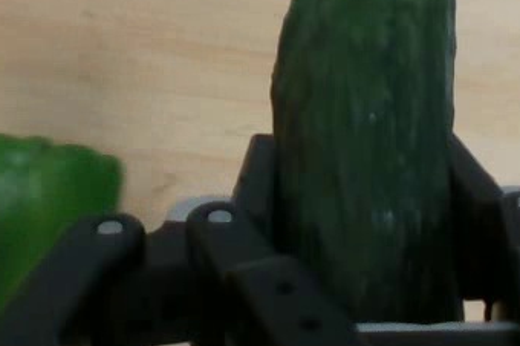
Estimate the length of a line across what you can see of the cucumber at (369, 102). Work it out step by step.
True span ≈ 3.2 cm
Opposite edges: (273, 104), (452, 101)
Apparent span = √((452 − 273)² + (104 − 101)²) = 179 px
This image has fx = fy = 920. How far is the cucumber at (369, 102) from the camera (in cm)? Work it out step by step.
Distance = focal length × true span / apparent span = 920 × 3.2 / 179 = 16.4 cm
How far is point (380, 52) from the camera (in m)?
0.158
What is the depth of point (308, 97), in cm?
16.1
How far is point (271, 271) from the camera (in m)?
0.121
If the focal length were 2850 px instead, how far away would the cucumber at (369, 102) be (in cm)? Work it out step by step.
Distance = focal length × true span / apparent span = 2850 × 3.2 / 179 = 50.9 cm
